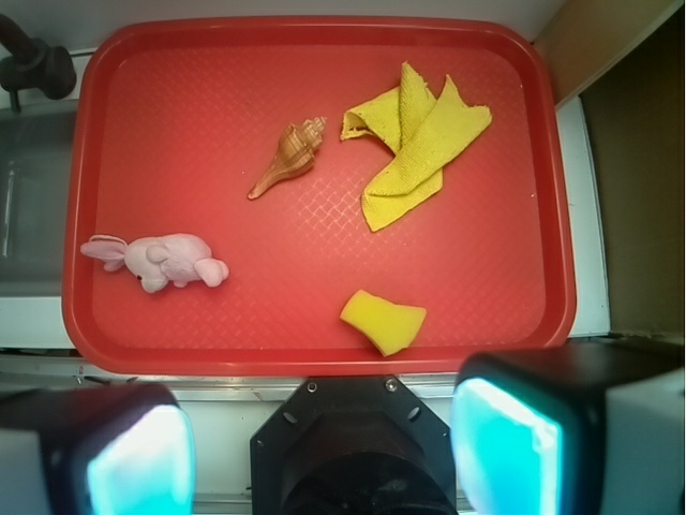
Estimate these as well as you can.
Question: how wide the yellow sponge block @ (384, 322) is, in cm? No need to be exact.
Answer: around 3 cm

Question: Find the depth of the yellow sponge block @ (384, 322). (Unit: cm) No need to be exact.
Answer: around 26 cm

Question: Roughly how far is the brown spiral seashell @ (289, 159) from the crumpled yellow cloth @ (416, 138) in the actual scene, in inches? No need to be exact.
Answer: around 4 in

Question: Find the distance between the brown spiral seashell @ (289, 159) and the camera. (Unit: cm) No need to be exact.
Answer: around 27 cm

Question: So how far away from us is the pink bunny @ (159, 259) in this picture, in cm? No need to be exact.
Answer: around 25 cm

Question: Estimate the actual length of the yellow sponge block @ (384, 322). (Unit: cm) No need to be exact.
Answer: around 6 cm

